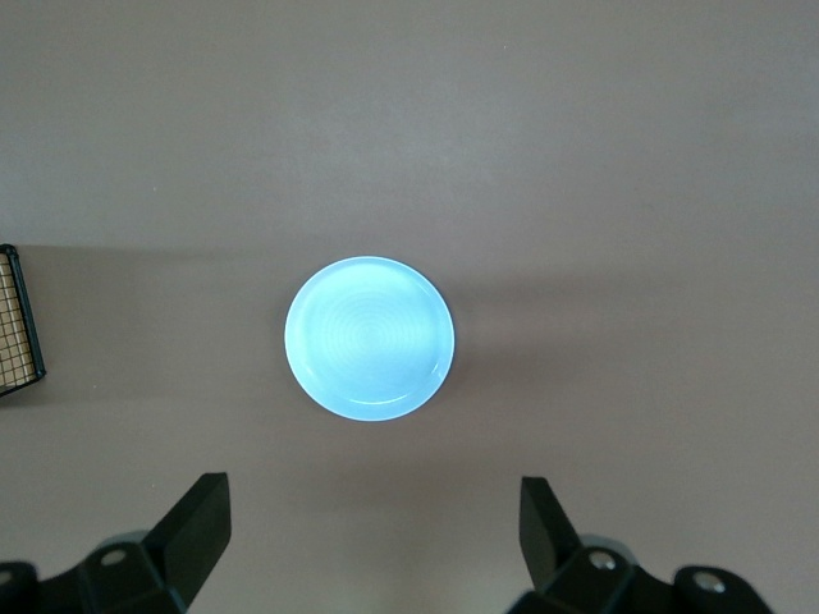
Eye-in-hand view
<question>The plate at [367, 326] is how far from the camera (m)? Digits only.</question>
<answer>0.549</answer>
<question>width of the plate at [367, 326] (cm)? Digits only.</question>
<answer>18.4</answer>
